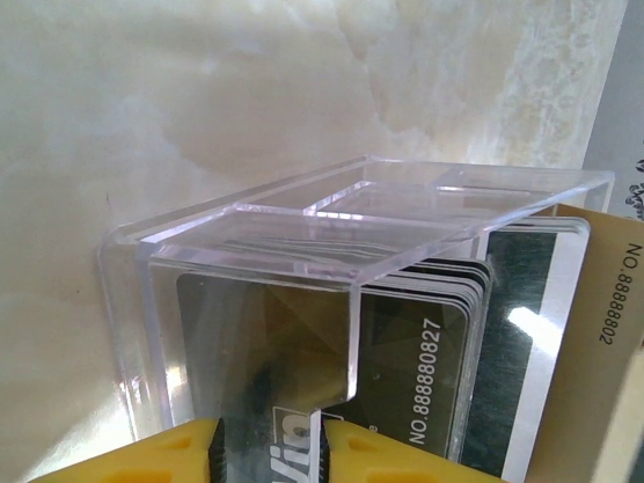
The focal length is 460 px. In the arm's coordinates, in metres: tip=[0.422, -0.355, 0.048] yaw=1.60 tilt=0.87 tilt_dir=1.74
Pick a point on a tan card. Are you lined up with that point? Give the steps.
Tan card: pixel (598, 342)
Going straight down, the gripper lands at: (269, 442)
Offset right in the picture ≈ 0.060 m
Offset up in the picture ≈ 0.015 m
Picture right, in the arm's axes = (cos(yaw), sin(yaw)) = (cos(1.60), sin(1.60)) = (-0.029, 1.000)
Picture up, in the arm's axes = (-sin(yaw), cos(yaw)) = (-1.000, -0.029)
Move = offset right × picture right + offset up × picture up = 0.060 × (-0.029, 1.000) + 0.015 × (-1.000, -0.029) = (-0.017, 0.060) m
Target = tip + move = (0.422, -0.355) + (-0.017, 0.060) = (0.405, -0.295) m
Distance to move = √((-0.017)² + 0.060²) = 0.062 m
Lined up (within 0.02 m)? 0.062 ≥ 0.02, so no
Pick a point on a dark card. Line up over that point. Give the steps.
Dark card: pixel (412, 342)
Going straight down, the gripper lands at: (269, 442)
Offset right in the picture ≈ 0.015 m
Offset up in the picture ≈ 0.025 m
Picture right, in the arm's axes = (cos(yaw), sin(yaw)) = (cos(1.60), sin(1.60)) = (-0.029, 1.000)
Picture up, in the arm's axes = (-sin(yaw), cos(yaw)) = (-1.000, -0.029)
Move = offset right × picture right + offset up × picture up = 0.015 × (-0.029, 1.000) + 0.025 × (-1.000, -0.029) = (-0.025, 0.014) m
Target = tip + move = (0.422, -0.355) + (-0.025, 0.014) = (0.397, -0.341) m
Distance to move = √((-0.025)² + 0.014²) = 0.029 m
Lined up already (within 0.02 m)? 0.029 ≥ 0.02, so no
